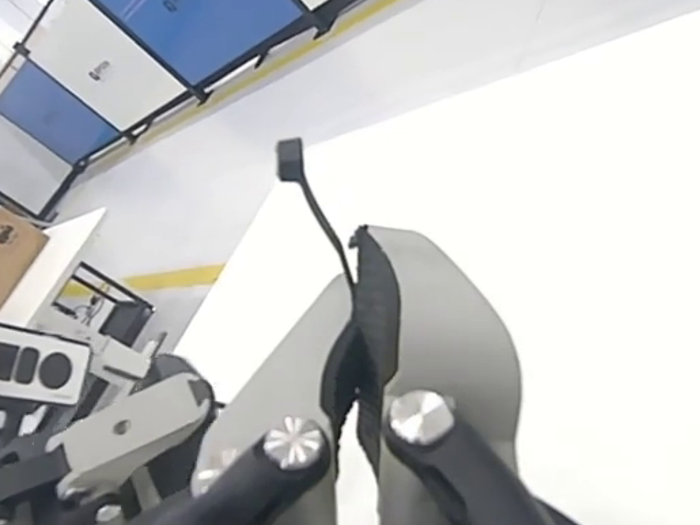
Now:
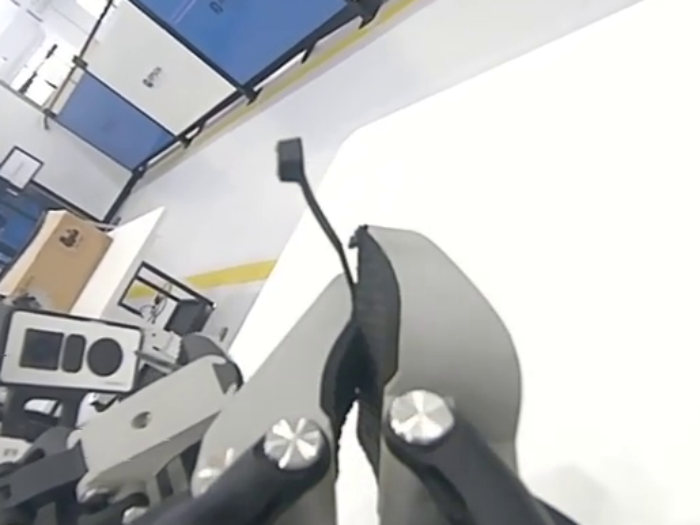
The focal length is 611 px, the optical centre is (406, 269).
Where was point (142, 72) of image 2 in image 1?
[88, 64]
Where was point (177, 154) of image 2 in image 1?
[121, 151]
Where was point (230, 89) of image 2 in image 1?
[180, 88]
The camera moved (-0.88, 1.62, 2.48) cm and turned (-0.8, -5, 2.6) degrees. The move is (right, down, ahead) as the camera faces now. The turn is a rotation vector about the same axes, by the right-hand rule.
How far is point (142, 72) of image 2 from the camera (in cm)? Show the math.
Match in image 1: (88, 64)
Lens distortion: small
With the camera's turn undone = (88, 64) rotated by (0.8, 5, -2.6) degrees = (143, 76)
Parallax in y = 76 − 72 = 4 px, too small to triangulate
Estimated depth ≈ 402.0 cm
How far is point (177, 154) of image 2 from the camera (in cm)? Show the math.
Match in image 1: (121, 151)
Lens distortion: small
With the camera's turn undone = (121, 151) rotated by (0.8, 5, -2.6) degrees = (178, 158)
Parallax in y = 158 − 154 = 4 px, too small to triangulate
Estimated depth ≈ 459.3 cm
